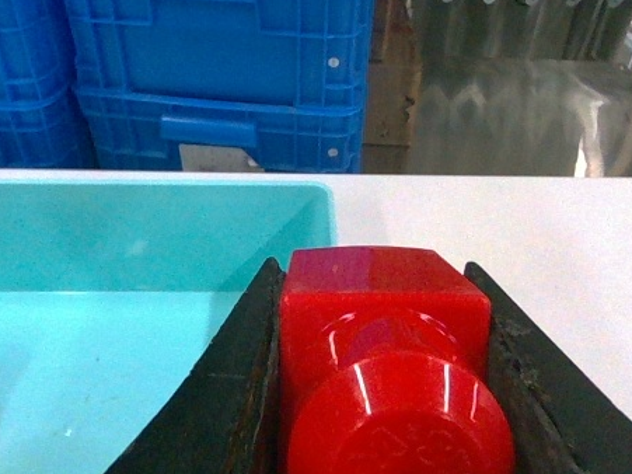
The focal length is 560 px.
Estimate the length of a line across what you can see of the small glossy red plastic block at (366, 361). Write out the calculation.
Actual size ≈ 3.0 cm
Edge pixels: (282, 361), (485, 361)
Size in the image = 485 - 282 = 203 px
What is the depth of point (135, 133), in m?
0.624
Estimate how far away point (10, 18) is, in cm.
52.8
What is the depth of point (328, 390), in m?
0.070
